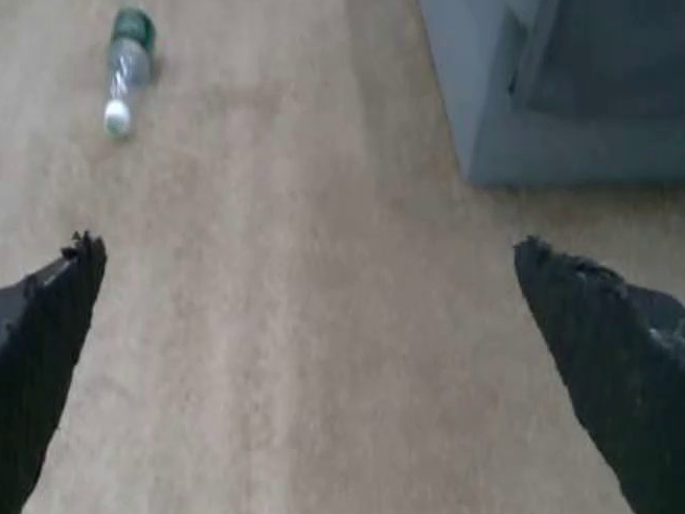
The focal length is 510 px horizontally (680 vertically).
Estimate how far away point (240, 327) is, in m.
0.511
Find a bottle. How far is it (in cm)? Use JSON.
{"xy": [133, 35], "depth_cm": 68.9}
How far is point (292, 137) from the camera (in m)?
0.644
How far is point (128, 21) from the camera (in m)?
0.695
